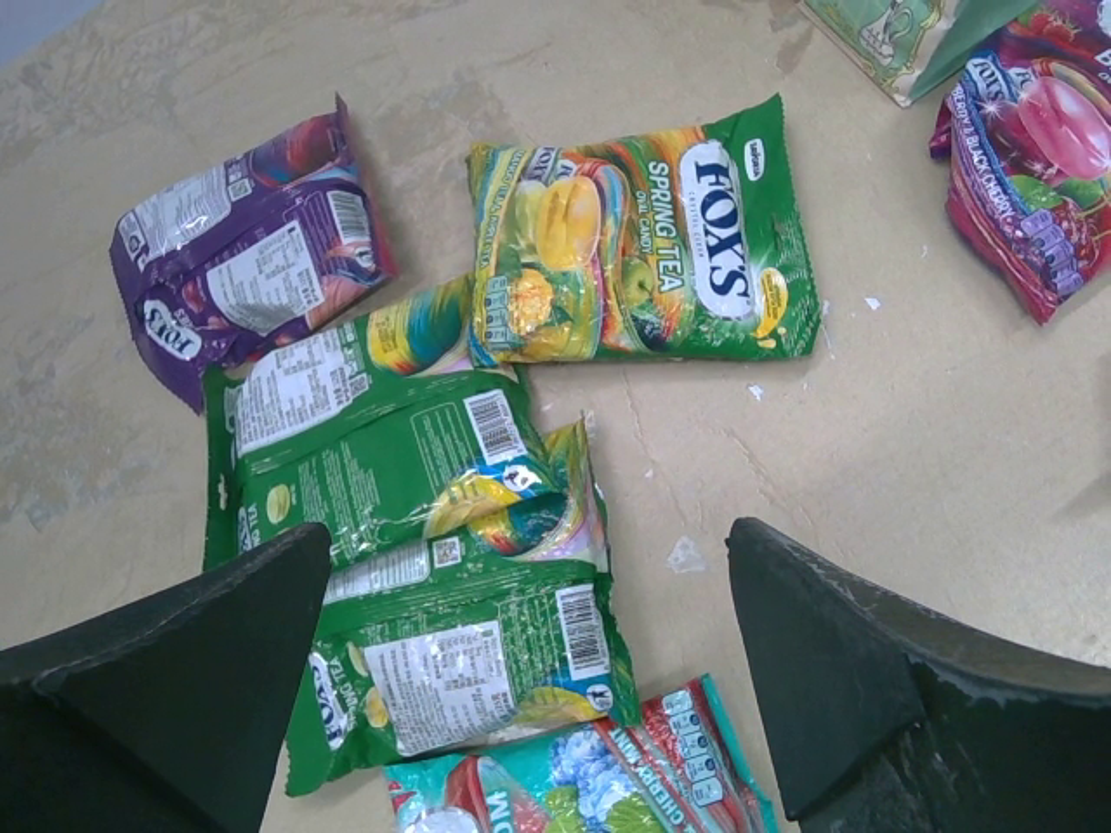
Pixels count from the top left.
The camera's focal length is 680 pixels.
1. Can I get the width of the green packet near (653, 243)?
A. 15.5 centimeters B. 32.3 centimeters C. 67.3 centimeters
A
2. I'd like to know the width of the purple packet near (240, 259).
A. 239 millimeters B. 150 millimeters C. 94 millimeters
B
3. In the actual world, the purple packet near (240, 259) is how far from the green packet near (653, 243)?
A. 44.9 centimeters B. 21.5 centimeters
B
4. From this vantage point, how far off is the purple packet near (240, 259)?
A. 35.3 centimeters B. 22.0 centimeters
A
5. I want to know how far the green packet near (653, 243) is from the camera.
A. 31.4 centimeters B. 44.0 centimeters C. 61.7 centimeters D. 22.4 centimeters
A
